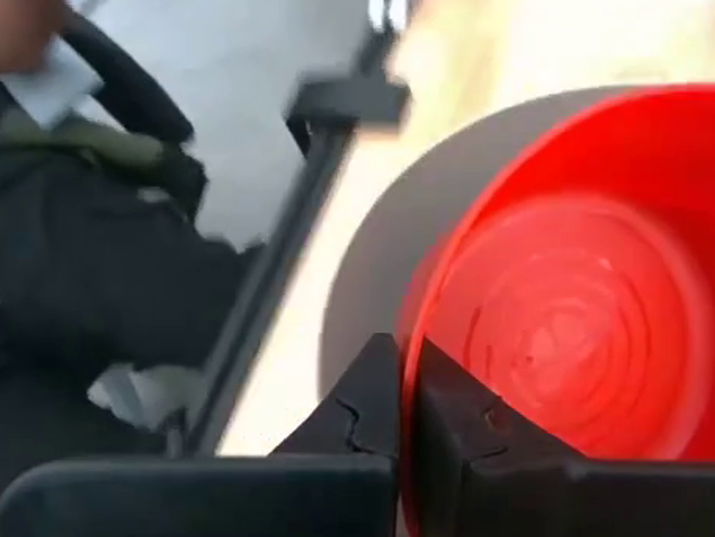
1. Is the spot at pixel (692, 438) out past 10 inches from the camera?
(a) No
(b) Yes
(a)
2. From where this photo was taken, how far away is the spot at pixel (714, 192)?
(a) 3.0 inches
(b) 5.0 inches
(b)
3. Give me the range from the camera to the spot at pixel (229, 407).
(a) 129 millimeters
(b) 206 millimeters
(b)
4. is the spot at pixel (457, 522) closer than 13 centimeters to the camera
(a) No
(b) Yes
(b)
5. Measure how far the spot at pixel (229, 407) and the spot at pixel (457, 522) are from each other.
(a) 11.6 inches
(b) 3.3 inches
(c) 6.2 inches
(c)
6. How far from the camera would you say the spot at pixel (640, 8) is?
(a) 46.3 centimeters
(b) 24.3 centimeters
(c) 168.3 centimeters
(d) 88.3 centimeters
(b)
